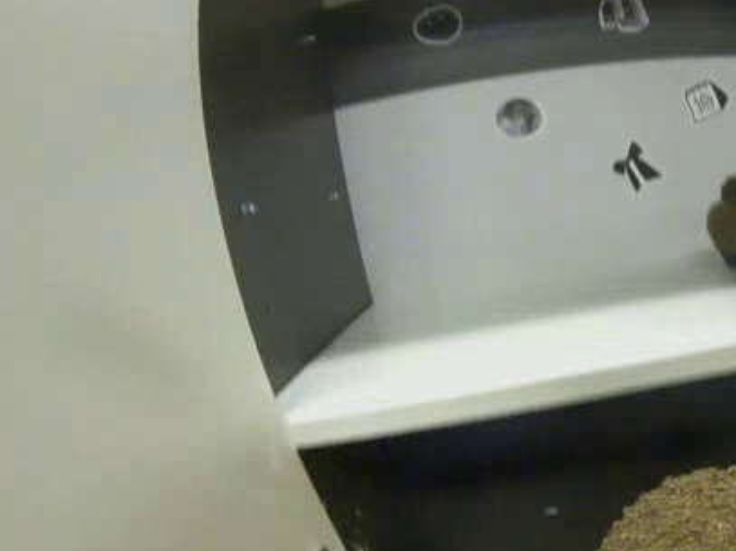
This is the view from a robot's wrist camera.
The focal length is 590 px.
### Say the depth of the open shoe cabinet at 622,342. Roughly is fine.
25 centimetres.

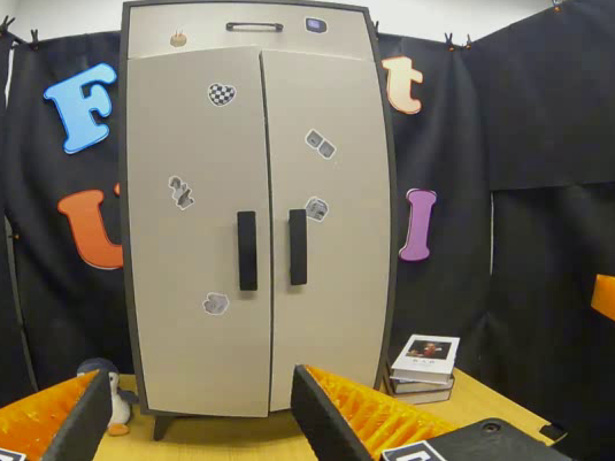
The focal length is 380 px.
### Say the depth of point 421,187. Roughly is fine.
136 centimetres.

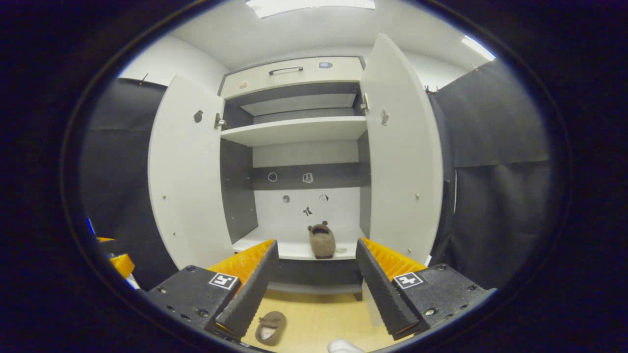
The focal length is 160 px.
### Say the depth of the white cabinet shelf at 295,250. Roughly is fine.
47 centimetres.

